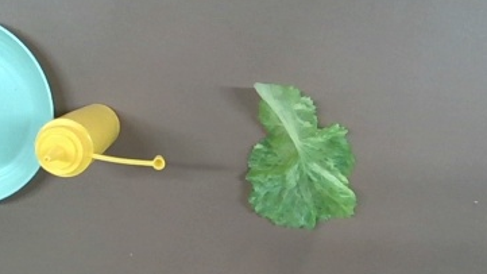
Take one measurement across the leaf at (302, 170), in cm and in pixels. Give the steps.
True size ≈ 13.8 cm
Edge pixels: (297, 228), (310, 99)
Size in pixels = √((310 − 297)² + (228 − 99)²) = 130 px
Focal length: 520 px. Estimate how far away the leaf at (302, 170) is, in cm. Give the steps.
Distance from the camera = focal length × true size ÷ size in pixels = 520 × 13.8 ÷ 130 = 55.2 cm
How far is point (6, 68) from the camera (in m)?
0.54
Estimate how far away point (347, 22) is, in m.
0.53
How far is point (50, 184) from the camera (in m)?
0.57
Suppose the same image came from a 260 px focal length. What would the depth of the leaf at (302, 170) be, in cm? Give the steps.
Distance from the camera = focal length × true size ÷ size in pixels = 260 × 13.8 ÷ 130 = 27.6 cm
